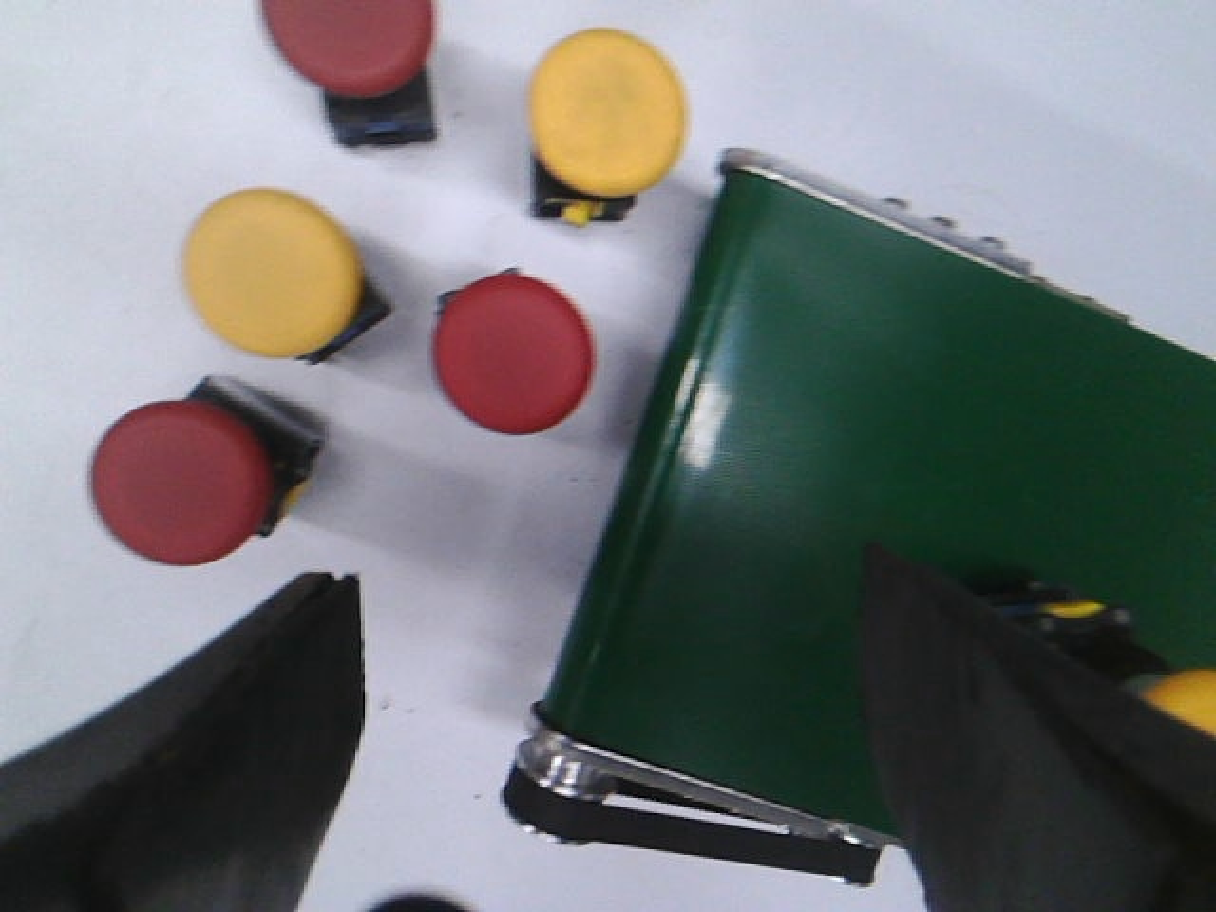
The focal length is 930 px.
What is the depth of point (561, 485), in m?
0.299
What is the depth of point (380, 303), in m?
0.262
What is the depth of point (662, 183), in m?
0.294
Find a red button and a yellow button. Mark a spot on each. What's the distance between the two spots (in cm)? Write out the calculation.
Red button: at (183, 483), depth ≈ 21.0 cm
Yellow button: at (272, 265), depth ≈ 20.9 cm
Difference across the image ≈ 5.3 cm
Depth difference = 21.0 - 20.9 = 0.1 cm
Distance = √(difference across the image² + depth difference²) = √(5.3² + 0.1²) = 5.3 cm
